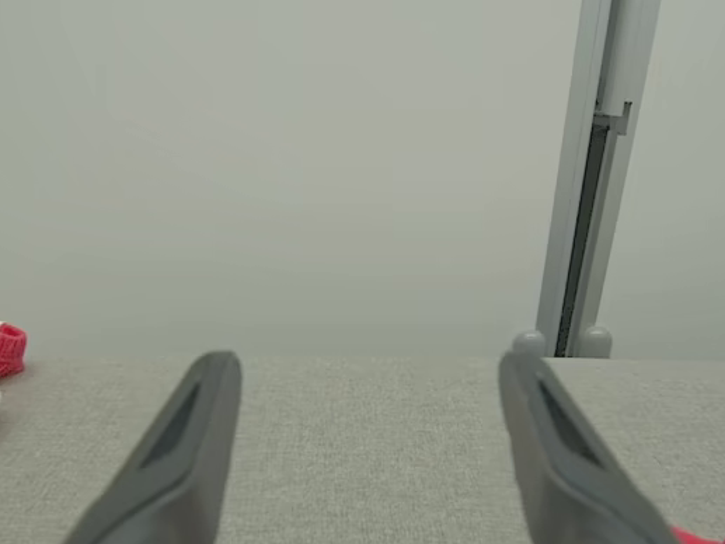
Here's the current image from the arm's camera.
So how far is the point at <267, 149> from the point at <522, 100>?
A. 270 mm B. 618 mm C. 934 mm D. 408 mm

A.

So how far is the point at <21, 488> from the point at <539, 143>?
A. 590 mm B. 929 mm

A.

So how far is the point at <251, 226> from the point at <331, 513>?
A. 118 mm B. 190 mm C. 305 mm D. 490 mm

D.

Depth of the point at <522, 100> from the viewer?
A. 1152 mm B. 717 mm

B.

Need the closer of the point at <21, 488> and the point at <171, 302> to the camera.
A. the point at <171, 302> B. the point at <21, 488>

B.

What is the distance between the camera and the point at <539, 143>?
A. 383 mm B. 733 mm C. 104 mm D. 200 mm

B.

Tell me whether the point at <331, 513> is closer to the camera than the point at <251, 226>.
A. Yes B. No

A.

What's the distance from my viewpoint to the point at <267, 149>?
A. 418 mm B. 728 mm C. 240 mm D. 138 mm

B.

